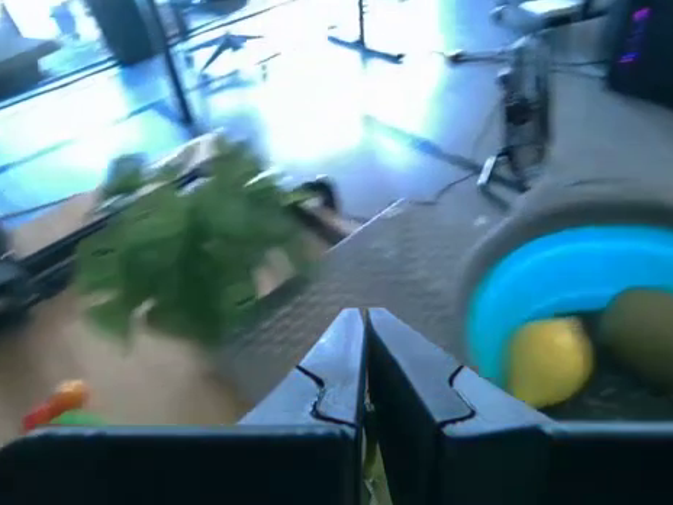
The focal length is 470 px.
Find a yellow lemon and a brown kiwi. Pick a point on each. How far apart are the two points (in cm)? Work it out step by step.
Yellow lemon: at (548, 359), depth ≈ 25.0 cm
Brown kiwi: at (672, 338), depth ≈ 24.6 cm
Difference across the image ≈ 6.5 cm
Depth difference = 25.0 - 24.6 = 0.4 cm
Total distance = sqrt(difference across the image^2 + depth difference^2) = sqrt(6.5^2 + 0.4^2) = 6.5 cm
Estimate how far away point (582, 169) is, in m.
1.99
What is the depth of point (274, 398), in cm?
6.4
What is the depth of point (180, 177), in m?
0.37
